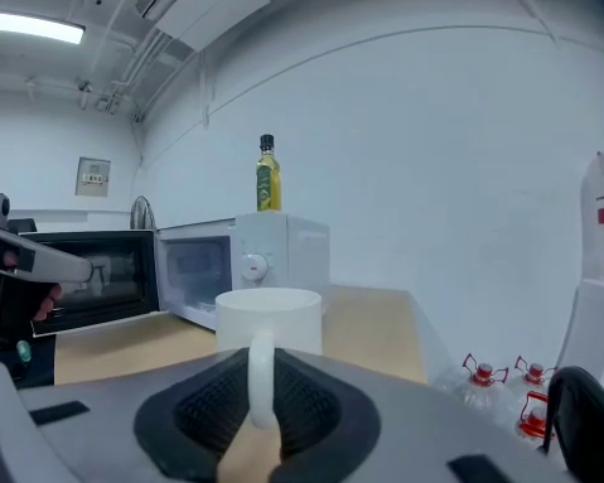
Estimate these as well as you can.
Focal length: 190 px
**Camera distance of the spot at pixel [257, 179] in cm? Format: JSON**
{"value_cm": 41.0}

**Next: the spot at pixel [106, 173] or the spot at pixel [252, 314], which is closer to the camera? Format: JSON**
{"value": "spot at pixel [252, 314]"}

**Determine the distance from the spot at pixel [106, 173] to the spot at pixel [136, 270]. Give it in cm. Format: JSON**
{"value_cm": 276.1}

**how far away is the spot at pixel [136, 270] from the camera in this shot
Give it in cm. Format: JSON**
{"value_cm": 38.8}

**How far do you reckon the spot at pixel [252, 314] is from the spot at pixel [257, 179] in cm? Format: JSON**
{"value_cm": 36.1}

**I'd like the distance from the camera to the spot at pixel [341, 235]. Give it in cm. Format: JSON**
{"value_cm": 94.4}

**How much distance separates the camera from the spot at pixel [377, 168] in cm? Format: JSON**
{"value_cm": 86.8}

